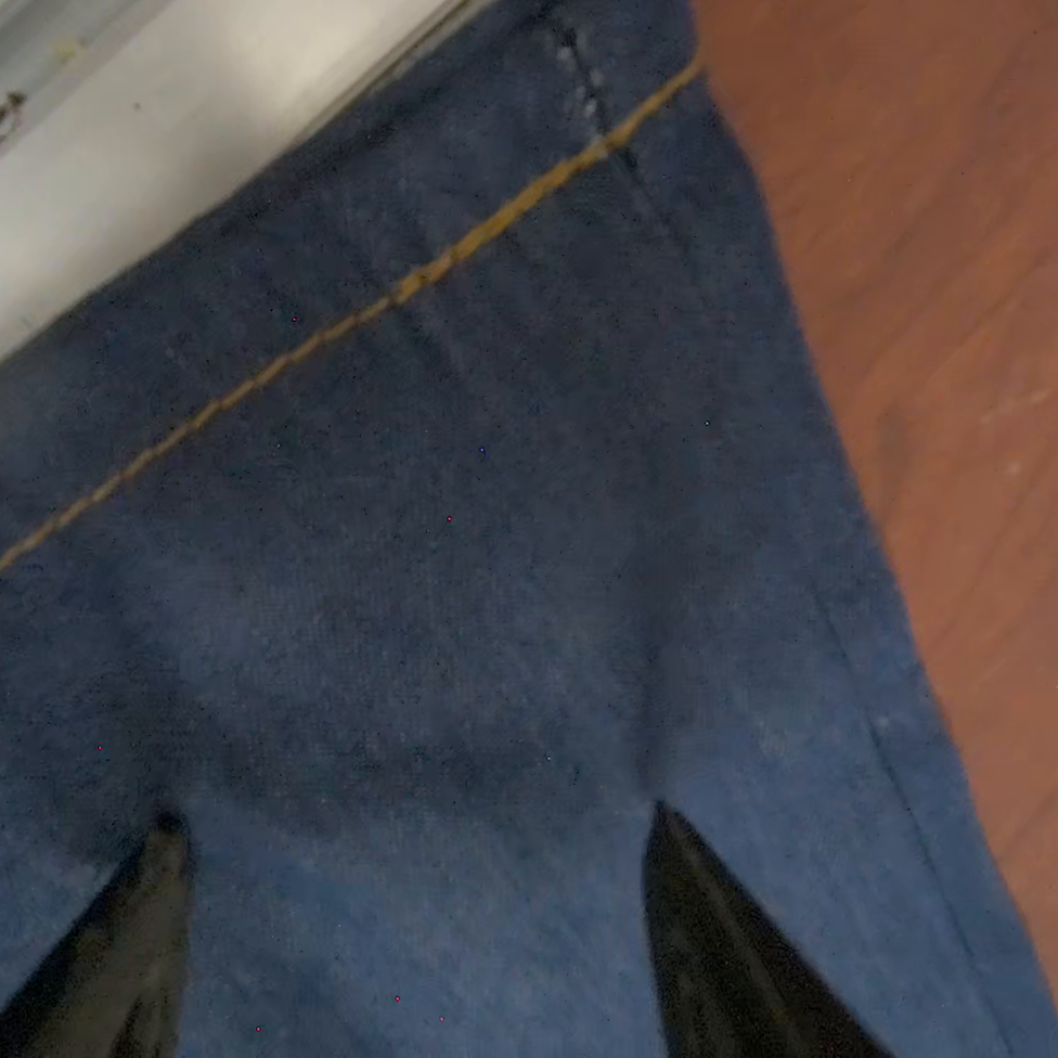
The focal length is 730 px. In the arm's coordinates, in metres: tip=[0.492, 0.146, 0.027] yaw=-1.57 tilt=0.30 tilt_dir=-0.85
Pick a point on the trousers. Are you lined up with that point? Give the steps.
Trousers: pixel (385, 558)
Spot straight below the gripper: (404, 821)
Offset right in the image ~ -0.002 m
Offset up in the image ~ 0.035 m
Image right, in the arm's axes = (cos(yaw), sin(yaw)) = (cos(-1.57), sin(-1.57)) = (0.001, -1.000)
Image up, in the arm's axes = (-sin(yaw), cos(yaw)) = (1.000, 0.001)
Move = offset right * image right + offset up * image up = -0.002 * (0.001, -1.000) + 0.035 * (1.000, 0.001) = (0.035, 0.002) m
New position = tip + move = (0.492, 0.146) + (0.035, 0.002) = (0.527, 0.148) m
Length of the move = sqrt(0.035**2 + 0.002**2) = 0.035 m
Lined up (within 0.02 m)? 0.035 >= 0.02, so no
